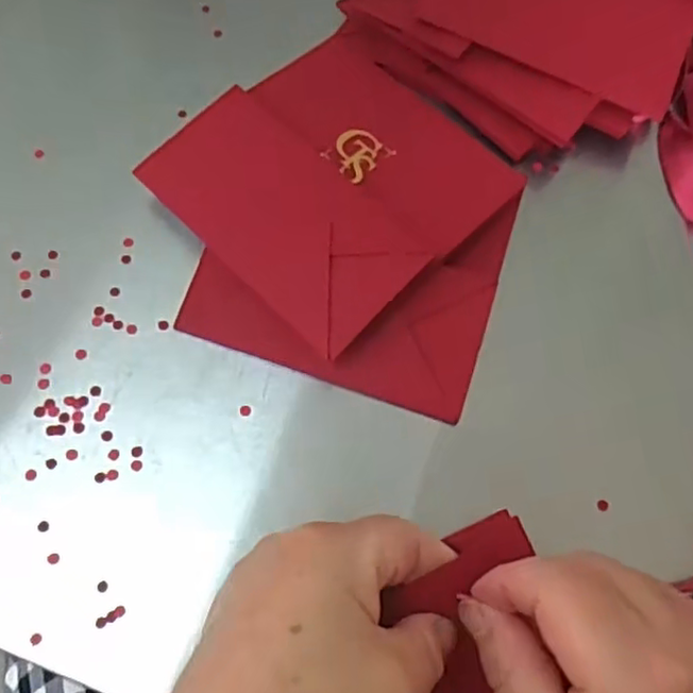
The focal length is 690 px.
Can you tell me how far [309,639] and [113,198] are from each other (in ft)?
0.824

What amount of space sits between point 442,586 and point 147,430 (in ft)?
0.483

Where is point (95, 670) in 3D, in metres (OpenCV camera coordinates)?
(-0.100, 0.129, 0.276)

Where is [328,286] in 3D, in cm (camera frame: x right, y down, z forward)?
(-0.8, -2.7, 31.4)

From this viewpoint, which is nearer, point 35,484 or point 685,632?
point 685,632

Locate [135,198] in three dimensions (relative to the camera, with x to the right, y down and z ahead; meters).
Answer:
(-0.109, -0.077, 0.359)

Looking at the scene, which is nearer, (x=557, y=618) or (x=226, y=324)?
(x=557, y=618)

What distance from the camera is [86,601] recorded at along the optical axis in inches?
11.21

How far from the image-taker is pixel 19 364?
322 mm

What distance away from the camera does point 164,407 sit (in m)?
0.317

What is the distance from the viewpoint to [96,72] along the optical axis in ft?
1.278

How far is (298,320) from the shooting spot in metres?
0.313

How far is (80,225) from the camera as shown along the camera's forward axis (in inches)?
13.73

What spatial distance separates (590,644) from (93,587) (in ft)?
0.646

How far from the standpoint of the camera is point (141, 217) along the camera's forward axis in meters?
0.355

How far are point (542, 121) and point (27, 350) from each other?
28.0 cm

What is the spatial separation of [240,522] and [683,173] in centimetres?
29.1

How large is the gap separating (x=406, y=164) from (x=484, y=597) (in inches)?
8.33

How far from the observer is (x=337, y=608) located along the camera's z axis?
0.665 feet

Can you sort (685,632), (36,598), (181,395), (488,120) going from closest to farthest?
(685,632)
(36,598)
(181,395)
(488,120)

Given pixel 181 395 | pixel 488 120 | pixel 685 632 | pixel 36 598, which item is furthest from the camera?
pixel 488 120

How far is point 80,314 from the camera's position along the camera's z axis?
331mm
